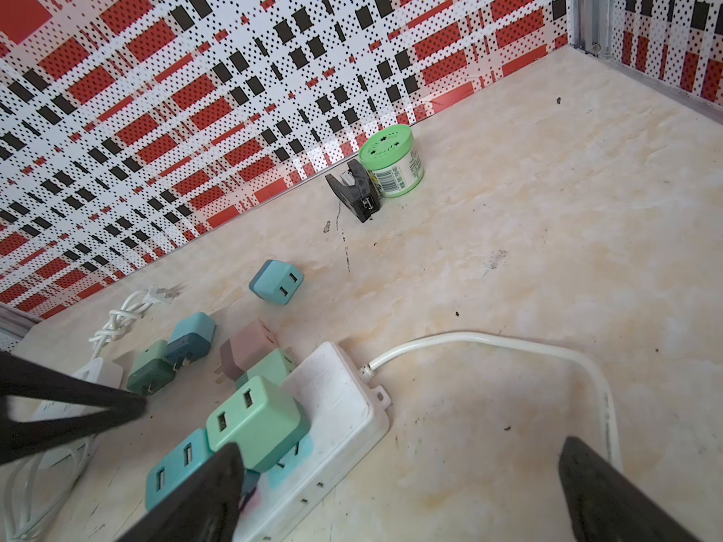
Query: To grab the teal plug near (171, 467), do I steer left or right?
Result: Left.
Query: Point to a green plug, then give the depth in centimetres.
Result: (256, 420), 18 cm
